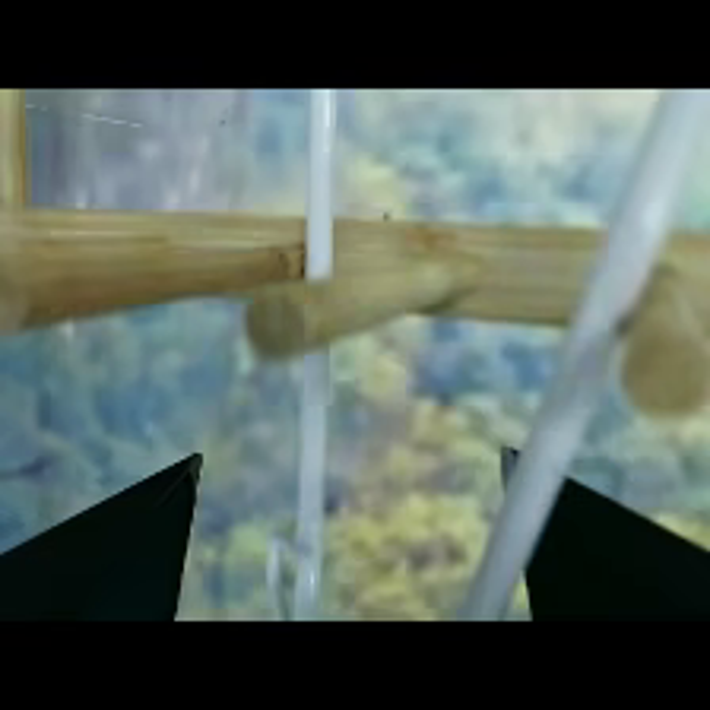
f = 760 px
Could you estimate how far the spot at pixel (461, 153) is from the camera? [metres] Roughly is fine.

0.21 metres

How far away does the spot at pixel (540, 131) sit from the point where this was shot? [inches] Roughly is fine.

8 inches

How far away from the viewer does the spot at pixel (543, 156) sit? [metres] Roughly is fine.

0.20 metres

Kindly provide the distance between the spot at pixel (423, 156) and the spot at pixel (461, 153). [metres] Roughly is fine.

0.01 metres

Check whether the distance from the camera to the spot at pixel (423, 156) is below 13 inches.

Yes

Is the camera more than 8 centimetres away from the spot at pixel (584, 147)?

Yes

